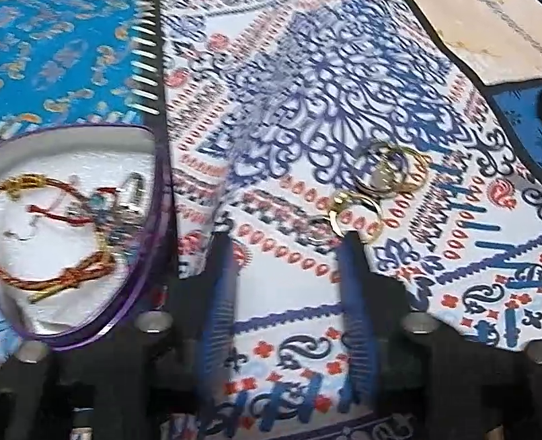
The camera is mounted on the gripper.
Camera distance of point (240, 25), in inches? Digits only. 9.8
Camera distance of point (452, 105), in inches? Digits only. 6.6
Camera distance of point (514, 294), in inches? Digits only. 4.5
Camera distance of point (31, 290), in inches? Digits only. 5.0
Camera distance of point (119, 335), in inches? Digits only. 3.2
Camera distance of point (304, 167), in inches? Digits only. 6.0
